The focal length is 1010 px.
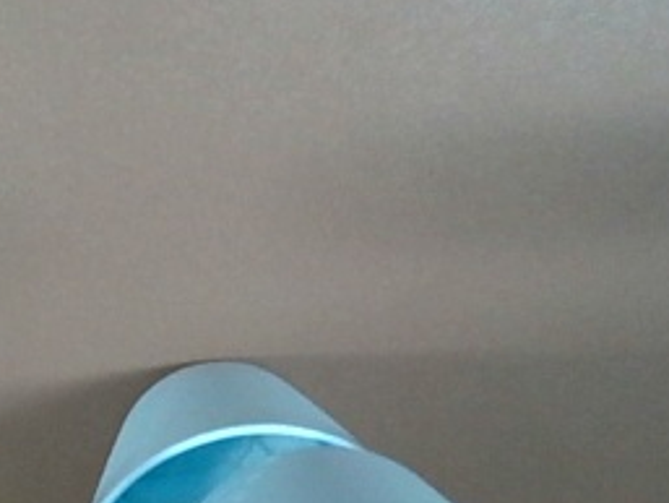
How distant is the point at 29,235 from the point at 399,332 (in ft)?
0.34

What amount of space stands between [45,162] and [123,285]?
37mm

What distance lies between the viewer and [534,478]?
29.5cm

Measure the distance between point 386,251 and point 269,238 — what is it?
32 millimetres

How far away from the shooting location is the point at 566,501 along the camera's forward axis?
0.978 ft

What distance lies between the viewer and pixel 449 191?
0.901ft

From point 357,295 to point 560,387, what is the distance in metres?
0.07

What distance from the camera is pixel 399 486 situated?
7.01 inches

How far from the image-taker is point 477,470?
291 mm

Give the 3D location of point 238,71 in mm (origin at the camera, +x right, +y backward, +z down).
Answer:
(-25, -259, -44)

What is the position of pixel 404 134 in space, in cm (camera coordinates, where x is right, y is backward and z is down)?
(1.7, -27.0, -3.0)

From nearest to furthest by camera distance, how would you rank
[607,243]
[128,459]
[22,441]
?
[128,459], [22,441], [607,243]

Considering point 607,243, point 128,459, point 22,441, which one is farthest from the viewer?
point 607,243

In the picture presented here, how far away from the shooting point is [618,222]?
0.29 metres

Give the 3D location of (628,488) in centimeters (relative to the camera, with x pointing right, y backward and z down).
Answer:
(8.6, -30.1, 7.0)

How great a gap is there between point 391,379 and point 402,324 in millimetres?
16

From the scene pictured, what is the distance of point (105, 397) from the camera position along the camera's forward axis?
0.872 ft

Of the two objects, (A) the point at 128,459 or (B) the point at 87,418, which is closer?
(A) the point at 128,459

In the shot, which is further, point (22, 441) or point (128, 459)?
point (22, 441)

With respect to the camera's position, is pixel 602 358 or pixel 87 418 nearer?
pixel 87 418

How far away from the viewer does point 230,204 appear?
26.4cm

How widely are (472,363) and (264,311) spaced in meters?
0.06

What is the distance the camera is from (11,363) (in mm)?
259
